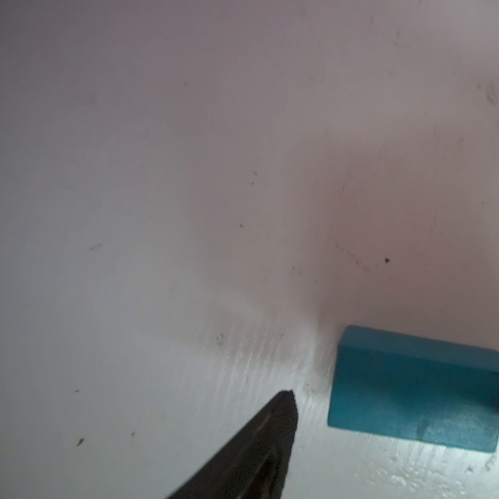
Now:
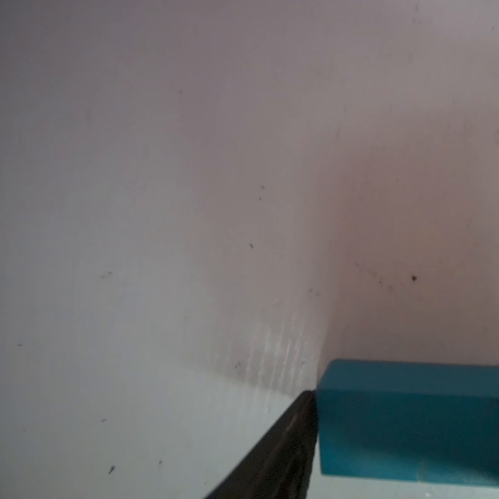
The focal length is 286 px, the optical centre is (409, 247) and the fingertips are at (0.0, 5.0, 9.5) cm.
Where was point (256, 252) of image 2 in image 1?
[245, 233]
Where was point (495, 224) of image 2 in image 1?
[457, 217]
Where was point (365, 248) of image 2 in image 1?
[345, 233]
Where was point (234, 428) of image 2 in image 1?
[211, 399]
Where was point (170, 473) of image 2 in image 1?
[143, 445]
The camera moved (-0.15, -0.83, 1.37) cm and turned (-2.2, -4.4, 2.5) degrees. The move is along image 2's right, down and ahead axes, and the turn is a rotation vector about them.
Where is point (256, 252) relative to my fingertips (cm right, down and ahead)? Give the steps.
Same point in image 1: (245, 233)
Lens distortion: small, but non-square pixels can throw off triangulation
Depth by eye ~ 9.2 cm
Right of the camera = (x - centre x) * depth / focal length = (256 - 409) * 9.2 / 286 = -4.9 cm
Down from the camera = (y - centre y) * depth / focal length = (252 - 247) * 9.2 / 286 = 0.2 cm
Offset = (right, down, depth) - fingertips = (-4.9, 0.2, 9.2) - (0.0, 5.0, 9.5) = (-4.9, -4.8, -0.3) cm
Between the fingers? no
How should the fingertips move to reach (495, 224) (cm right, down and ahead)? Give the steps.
Same point in image 1: (457, 217)
Lens distortion: small
Without the rotation = (457, 217) rotated by (2.2, 4.4, -2.5) degrees = (479, 203)
Shift in y = 203 - 224 = -21 px
Pixels from centre = 203 - 247 = -44 px
Depth = (focal length * move down - pixels from centre * move ahead) / shift = (286 * (-0.83) - (-44) * 1.37) / (-21) = (-237.38 - (-60.28)) / (-21) = -177.1 / (-21) = 8.4 cm
Right of the camera = (x - centre x) * depth / focal length = (495 - 409) * 8.4 / 286 = 2.5 cm
Down from the camera = (y - centre y) * depth / focal length = (224 - 247) * 8.4 / 286 = -0.7 cm
Offset = (right, down, depth) - fingertips = (2.5, -0.7, 8.4) - (0.0, 5.0, 9.5) = (2.5, -5.7, -1.1) cm
Between the fingers? no
